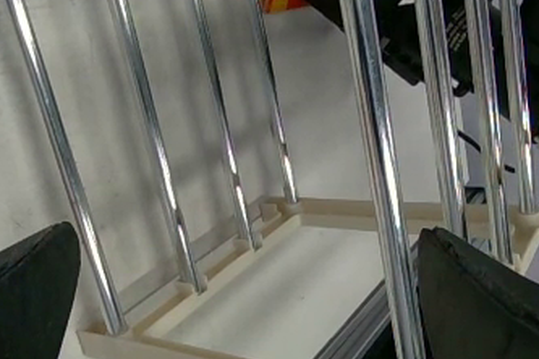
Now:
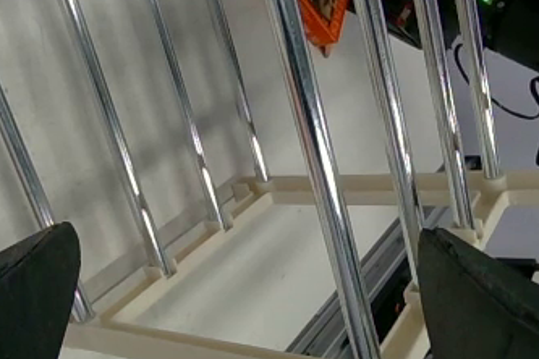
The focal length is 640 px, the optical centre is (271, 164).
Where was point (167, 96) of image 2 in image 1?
[205, 112]
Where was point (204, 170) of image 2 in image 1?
[238, 188]
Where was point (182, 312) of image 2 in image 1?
[210, 330]
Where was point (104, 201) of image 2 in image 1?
[139, 213]
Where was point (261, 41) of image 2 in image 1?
[295, 63]
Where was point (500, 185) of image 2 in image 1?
[535, 220]
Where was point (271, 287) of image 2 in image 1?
[291, 308]
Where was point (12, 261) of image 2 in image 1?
on the gripper
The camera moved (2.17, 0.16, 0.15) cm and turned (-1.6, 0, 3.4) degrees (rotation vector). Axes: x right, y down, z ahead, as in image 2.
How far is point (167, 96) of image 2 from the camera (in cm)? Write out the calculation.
Match in image 1: (205, 112)
Lens distortion: small
Corrected for the turn = (205, 112) rotated by (1.6, 0, -3.4) degrees = (201, 98)
Disparity in x = 201 − 167 = 34 px
Pixels from centre = 201 − 271 = -70 px
Depth = (focal length × move right − pixels from centre × move ahead) / disparity = (640 × 2.17 − (-70) × 0.15) / 34 = (1388.8 − (-10.5)) / 34 = 1399.3 / 34 = 41.2 cm
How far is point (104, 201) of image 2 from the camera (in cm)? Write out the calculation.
Match in image 1: (139, 213)
Lens distortion: small
Corrected for the turn = (139, 213) rotated by (1.6, 0, -3.4) degrees = (142, 203)
Disparity in x = 142 − 104 = 38 px
Pixels from centre = 142 − 271 = -129 px
Depth = (focal length × move right − pixels from centre × move ahead) / disparity = (640 × 2.17 − (-129) × 0.15) / 38 = (1388.8 − (-19.35)) / 38 = 1408.15 / 38 = 37.1 cm
